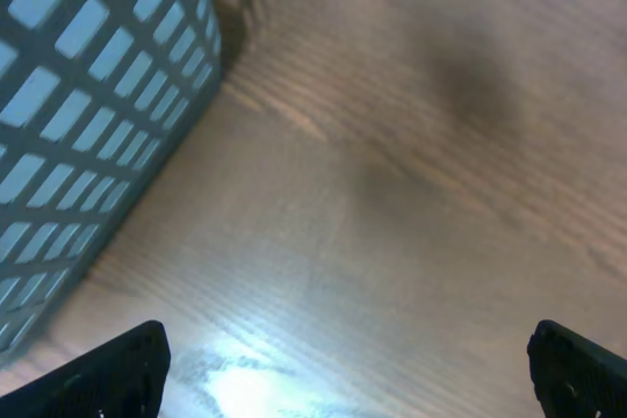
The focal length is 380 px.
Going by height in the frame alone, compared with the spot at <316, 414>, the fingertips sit higher.
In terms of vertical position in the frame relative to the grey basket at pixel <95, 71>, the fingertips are further down.
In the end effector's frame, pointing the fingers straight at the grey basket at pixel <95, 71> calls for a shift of 11.8 cm left and 5.3 cm up.
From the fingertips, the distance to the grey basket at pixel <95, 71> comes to 17.5 cm.
